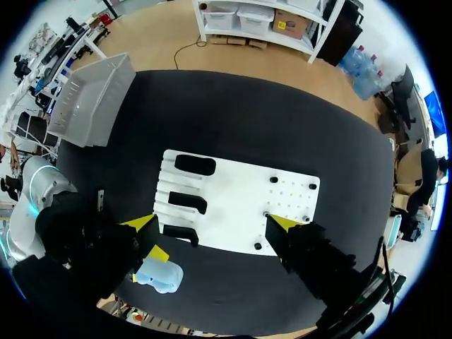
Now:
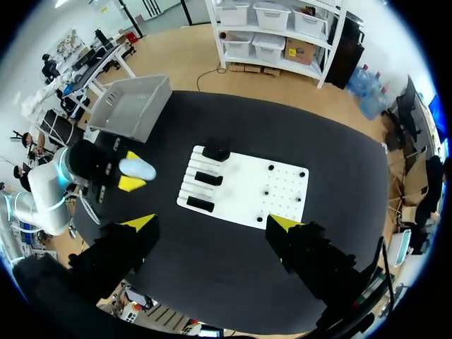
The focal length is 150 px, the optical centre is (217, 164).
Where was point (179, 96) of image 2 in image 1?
[146, 78]
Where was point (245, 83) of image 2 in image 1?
[228, 56]
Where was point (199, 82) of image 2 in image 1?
[176, 58]
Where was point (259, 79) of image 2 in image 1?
[244, 52]
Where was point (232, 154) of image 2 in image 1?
[218, 162]
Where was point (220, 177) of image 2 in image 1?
[204, 202]
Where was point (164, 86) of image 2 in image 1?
[122, 68]
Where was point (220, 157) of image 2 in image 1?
[202, 169]
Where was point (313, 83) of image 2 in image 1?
[303, 58]
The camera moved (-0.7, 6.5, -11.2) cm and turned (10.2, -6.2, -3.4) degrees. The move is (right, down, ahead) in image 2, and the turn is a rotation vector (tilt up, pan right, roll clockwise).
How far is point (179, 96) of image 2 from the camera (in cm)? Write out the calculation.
Match in image 1: (146, 78)
Lens distortion: too large to triangulate
Estimated depth ≈ 46.7 cm
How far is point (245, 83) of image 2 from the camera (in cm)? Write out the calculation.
Match in image 1: (228, 56)
Lens distortion: too large to triangulate
Estimated depth ≈ 139.1 cm
